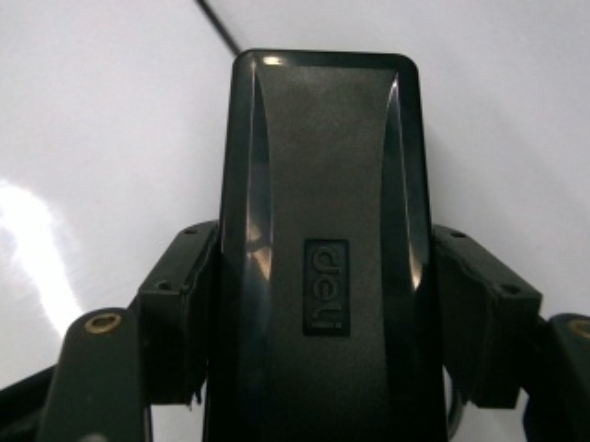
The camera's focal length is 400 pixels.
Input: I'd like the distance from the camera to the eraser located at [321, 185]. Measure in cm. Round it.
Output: 8 centimetres.
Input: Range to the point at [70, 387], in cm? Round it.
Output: 5 centimetres.
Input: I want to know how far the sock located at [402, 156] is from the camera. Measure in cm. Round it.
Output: I can't spot any sock.
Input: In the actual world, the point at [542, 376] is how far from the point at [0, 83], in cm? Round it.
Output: 17 centimetres.
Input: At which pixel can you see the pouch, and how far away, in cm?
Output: No pouch in view, so I can't say.
